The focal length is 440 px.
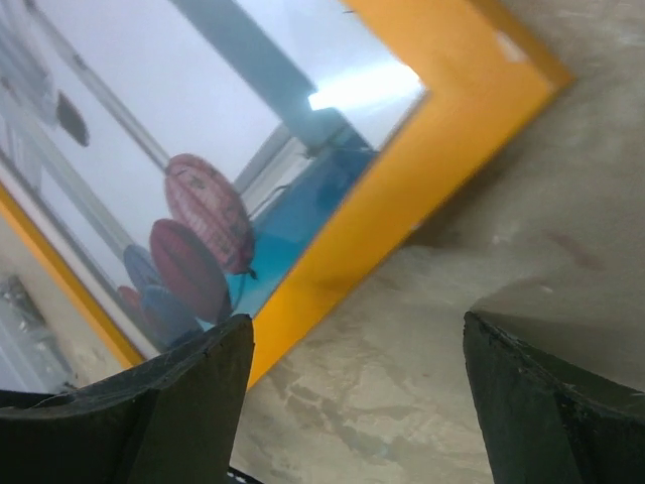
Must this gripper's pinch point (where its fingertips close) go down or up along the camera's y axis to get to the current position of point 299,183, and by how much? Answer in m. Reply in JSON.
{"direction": "up", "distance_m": 0.050}

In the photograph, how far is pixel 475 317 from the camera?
13.4 cm

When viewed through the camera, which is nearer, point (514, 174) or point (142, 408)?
point (142, 408)

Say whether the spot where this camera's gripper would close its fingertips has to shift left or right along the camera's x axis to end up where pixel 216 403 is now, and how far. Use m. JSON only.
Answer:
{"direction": "left", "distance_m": 0.038}

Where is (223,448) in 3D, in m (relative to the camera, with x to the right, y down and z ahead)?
(-0.026, 0.054, 0.117)

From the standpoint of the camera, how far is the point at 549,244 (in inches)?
4.70

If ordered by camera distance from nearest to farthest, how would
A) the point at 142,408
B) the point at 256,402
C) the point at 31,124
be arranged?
the point at 142,408 < the point at 256,402 < the point at 31,124

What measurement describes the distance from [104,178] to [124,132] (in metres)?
0.047

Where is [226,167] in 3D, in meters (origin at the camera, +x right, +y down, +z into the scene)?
(-0.040, -0.031, 0.189)

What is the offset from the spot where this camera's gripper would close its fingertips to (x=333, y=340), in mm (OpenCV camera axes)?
(-7, 16, 51)

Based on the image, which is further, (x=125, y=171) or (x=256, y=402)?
(x=256, y=402)

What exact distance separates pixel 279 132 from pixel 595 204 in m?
0.106

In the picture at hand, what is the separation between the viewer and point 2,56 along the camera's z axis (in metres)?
0.280

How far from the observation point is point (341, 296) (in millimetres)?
163

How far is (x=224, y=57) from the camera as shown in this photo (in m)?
0.164

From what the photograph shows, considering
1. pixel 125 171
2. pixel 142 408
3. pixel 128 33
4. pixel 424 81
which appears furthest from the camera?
pixel 125 171

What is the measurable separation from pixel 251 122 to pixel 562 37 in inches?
4.30

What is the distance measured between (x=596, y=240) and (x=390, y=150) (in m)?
0.062

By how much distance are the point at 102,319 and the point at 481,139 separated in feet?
1.110

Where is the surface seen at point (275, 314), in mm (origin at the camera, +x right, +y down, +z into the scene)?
(-20, 32, 194)

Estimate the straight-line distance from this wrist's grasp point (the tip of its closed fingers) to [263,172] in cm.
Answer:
7.1

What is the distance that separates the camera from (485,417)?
4.59 inches

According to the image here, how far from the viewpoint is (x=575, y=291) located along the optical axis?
0.120 meters

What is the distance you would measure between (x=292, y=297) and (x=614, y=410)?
13.4 centimetres

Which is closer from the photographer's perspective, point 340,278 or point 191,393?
point 191,393

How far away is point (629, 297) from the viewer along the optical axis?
0.111 m

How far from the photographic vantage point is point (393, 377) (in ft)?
0.601
